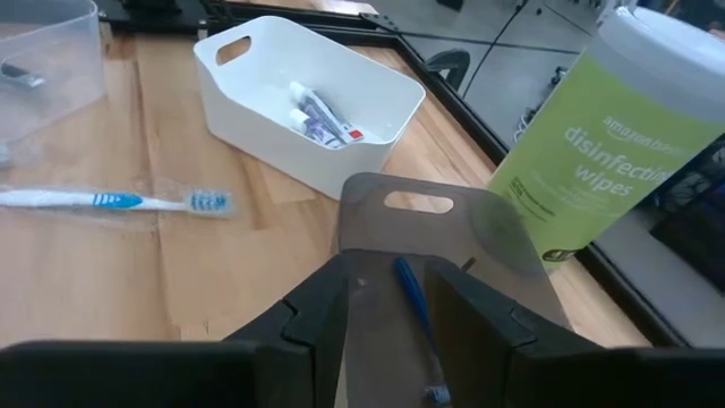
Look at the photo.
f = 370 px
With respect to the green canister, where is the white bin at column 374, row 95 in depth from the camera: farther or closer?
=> farther
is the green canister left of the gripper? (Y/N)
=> N
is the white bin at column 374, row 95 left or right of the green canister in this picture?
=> left
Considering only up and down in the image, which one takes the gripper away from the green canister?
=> down
